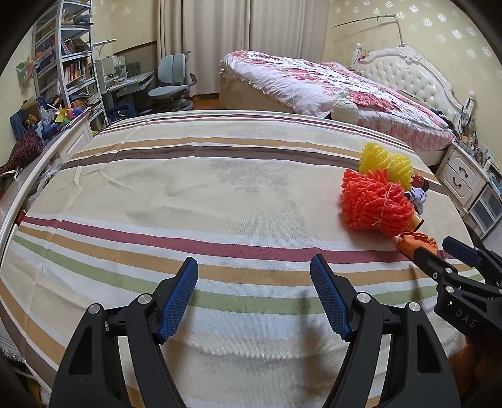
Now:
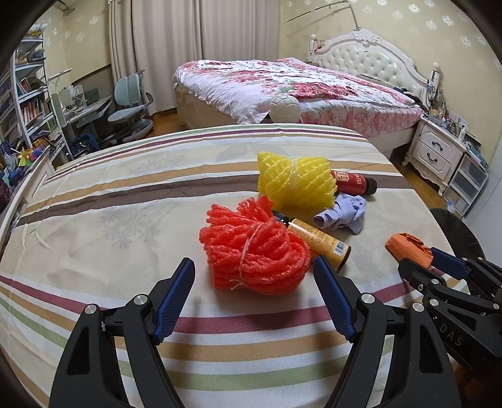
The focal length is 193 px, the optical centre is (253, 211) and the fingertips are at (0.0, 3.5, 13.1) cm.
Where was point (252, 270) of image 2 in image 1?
[392, 208]
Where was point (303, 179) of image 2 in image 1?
[397, 166]
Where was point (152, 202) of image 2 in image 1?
[271, 160]
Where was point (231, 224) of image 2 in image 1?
[371, 181]
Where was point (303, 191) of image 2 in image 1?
[396, 175]
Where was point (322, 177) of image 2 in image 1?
[407, 168]
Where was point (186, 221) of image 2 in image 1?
[309, 180]
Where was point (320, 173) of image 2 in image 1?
[406, 165]
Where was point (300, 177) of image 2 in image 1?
[396, 165]
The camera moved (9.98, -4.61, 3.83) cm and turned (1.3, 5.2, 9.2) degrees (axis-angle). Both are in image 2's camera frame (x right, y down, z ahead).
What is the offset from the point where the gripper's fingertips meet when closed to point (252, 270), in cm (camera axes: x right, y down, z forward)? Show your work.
In image 1: (392, 208)
Lens distortion: too large to triangulate
Depth by eye ≈ 9.7 cm
Right of the camera = (x - centre x) · depth / focal length = (252 - 253) · 9.7 / 193 = -0.1 cm
Down from the camera = (y - centre y) · depth / focal length = (270 - 211) · 9.7 / 193 = 3.0 cm
From the fingertips = (right, down, depth) - fingertips = (-0.1, 3.0, 9.7) - (0.0, 3.5, 13.1) = (-0.1, -0.5, -3.4) cm
If I closed now, would that point be between the fingertips? maybe
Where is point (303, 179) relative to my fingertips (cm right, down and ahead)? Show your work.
In image 1: (397, 166)
Lens distortion: too large to triangulate
Depth by eye ≈ 14.9 cm
Right of the camera ≈ 4.0 cm
Down from the camera ≈ -2.6 cm
From the fingertips = (right, down, depth) - fingertips = (4.0, -2.6, 14.9) - (0.0, 3.5, 13.1) = (4.0, -6.1, 1.8) cm
If I closed now, would that point be between the fingertips? no
